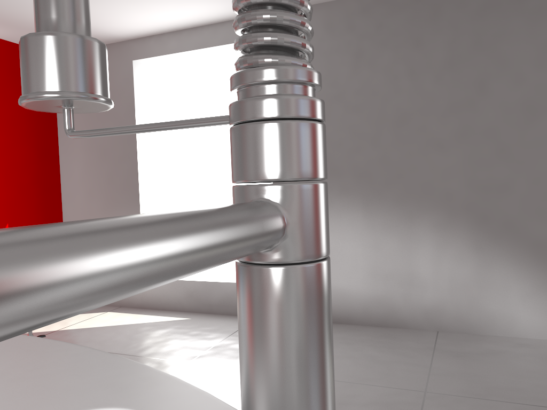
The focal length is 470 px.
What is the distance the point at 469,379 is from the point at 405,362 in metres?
0.41

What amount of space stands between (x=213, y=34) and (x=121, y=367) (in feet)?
12.8

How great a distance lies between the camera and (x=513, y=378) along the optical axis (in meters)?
2.70

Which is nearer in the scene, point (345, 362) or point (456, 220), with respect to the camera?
point (345, 362)

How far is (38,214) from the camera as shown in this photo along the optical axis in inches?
185

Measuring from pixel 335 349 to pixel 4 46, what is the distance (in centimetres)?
398

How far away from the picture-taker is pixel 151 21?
4.05 m

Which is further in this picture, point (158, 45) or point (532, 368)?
point (158, 45)

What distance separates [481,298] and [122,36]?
3814 mm

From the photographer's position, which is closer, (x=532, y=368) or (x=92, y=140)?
(x=532, y=368)

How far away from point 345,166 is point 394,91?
2.24 ft

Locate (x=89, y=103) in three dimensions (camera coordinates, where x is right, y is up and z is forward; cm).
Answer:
(-9, 5, 24)

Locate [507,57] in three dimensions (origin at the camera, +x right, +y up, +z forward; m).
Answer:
(1.63, 1.03, 3.31)

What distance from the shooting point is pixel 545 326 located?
10.9ft

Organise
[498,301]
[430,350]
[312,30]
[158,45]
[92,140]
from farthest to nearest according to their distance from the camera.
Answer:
1. [92,140]
2. [158,45]
3. [498,301]
4. [430,350]
5. [312,30]

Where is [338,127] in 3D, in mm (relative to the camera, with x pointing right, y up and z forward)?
(520, 623, 3797)

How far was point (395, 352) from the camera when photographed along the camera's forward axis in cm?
317

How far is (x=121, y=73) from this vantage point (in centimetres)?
459

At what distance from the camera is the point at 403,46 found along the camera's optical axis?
357 cm

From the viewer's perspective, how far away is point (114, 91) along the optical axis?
15.2 ft

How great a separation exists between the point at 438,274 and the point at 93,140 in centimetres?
348

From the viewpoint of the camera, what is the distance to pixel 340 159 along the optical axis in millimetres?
3804

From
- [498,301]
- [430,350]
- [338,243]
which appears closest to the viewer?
[430,350]
